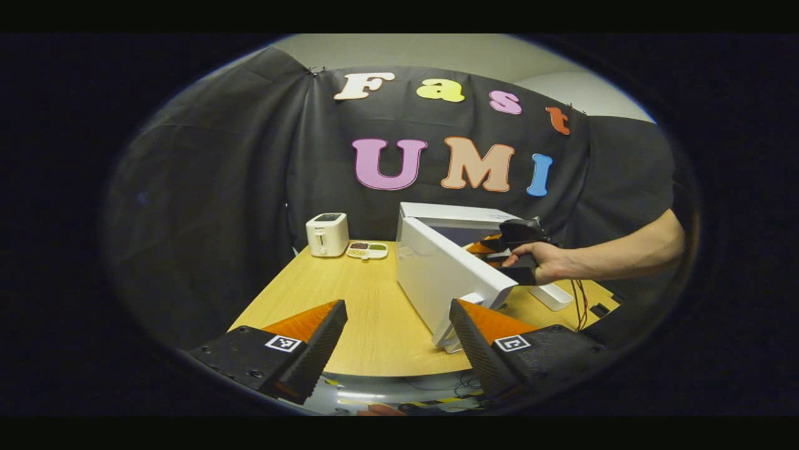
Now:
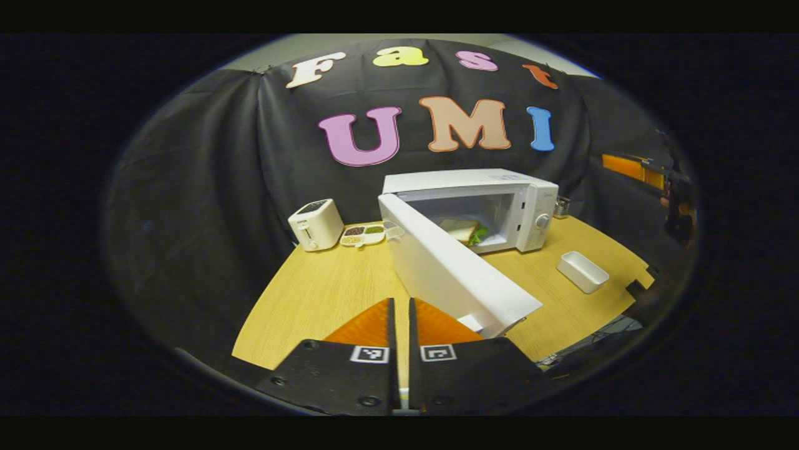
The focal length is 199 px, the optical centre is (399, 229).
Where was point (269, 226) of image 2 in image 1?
[278, 228]
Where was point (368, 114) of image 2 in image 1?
[398, 143]
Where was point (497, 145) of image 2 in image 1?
[498, 188]
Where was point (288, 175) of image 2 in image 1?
[310, 183]
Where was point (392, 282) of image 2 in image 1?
[394, 291]
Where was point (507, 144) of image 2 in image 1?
[506, 187]
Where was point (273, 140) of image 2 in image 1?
[305, 147]
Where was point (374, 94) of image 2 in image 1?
[408, 125]
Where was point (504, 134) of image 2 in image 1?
[506, 178]
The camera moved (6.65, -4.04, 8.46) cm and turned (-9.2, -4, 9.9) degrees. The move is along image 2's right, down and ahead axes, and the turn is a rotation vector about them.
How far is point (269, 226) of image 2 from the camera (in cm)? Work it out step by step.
In image 1: (278, 228)
Lens distortion: too large to triangulate
Depth ≈ 73.3 cm
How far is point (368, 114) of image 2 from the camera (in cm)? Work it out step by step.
In image 1: (398, 143)
Lens distortion: too large to triangulate
Depth ≈ 56.1 cm
